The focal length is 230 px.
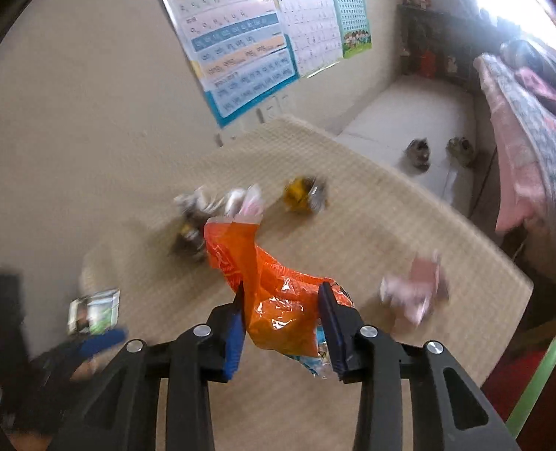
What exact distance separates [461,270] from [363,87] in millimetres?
1338

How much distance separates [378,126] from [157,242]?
47.57 inches

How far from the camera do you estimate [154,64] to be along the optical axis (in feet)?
1.23

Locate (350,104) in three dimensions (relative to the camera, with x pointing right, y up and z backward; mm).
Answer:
(398, 678, -1096)

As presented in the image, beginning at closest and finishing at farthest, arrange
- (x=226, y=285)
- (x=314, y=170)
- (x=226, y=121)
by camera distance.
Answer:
(x=226, y=285), (x=314, y=170), (x=226, y=121)

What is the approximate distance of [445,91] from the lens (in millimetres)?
1228

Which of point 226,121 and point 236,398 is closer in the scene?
point 236,398

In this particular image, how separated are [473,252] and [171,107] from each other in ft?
2.14

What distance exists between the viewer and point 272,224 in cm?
28.2

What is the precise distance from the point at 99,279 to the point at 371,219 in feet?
1.47

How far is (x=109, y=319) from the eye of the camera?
0.817 ft

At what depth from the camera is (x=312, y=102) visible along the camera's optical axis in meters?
0.86

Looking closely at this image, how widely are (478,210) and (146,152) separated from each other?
1.00 m

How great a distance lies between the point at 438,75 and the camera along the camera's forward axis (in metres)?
1.36

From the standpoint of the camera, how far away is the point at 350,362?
64 mm

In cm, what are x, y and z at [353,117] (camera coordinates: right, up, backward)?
(43.2, 63.1, -116.9)

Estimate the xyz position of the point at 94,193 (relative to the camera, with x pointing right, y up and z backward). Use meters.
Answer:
(-0.435, 0.079, -0.408)

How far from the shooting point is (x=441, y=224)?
21.7 cm

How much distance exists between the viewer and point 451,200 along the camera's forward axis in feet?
2.31

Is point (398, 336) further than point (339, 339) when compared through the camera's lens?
Yes

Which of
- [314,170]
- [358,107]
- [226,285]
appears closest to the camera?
[226,285]

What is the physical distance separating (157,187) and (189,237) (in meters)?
0.37

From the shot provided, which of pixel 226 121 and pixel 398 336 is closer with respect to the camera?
pixel 398 336
